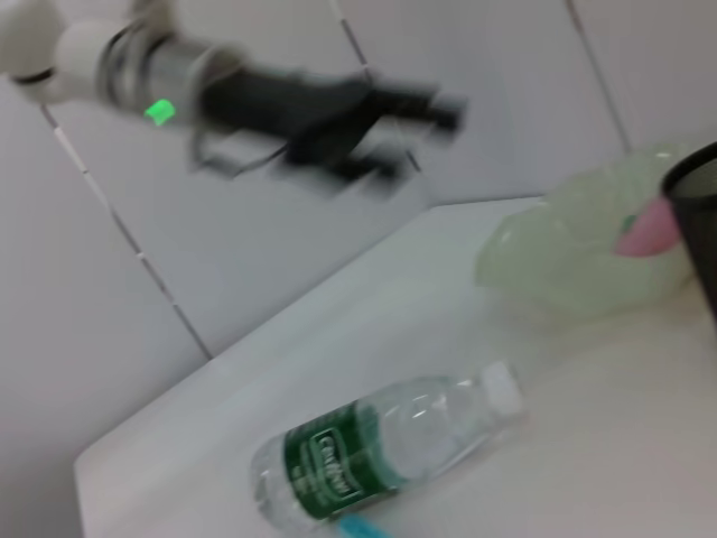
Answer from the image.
Is the plate located at (x=560, y=252) set back farther from the camera than the peach located at (x=648, y=233)?
Yes
I'd like the distance from the camera to pixel (x=638, y=85). (in cm) Write numbers in words.
Sixty-one centimetres
What's the depth of pixel (x=247, y=174) in this frame? (in cm) Write numbers in words.
Ninety-three centimetres
In three-dimensional space, how far apart are the plate located at (x=560, y=252) and the peach located at (x=648, y=233)? (in cm) Write numbers in words.
Twelve centimetres
I need to know if pixel (x=308, y=413) is closer than 100 centimetres to the camera.
Yes
Camera-to-pixel (x=671, y=200) range? (in cm) Write numbers in words.
Thirty-five centimetres
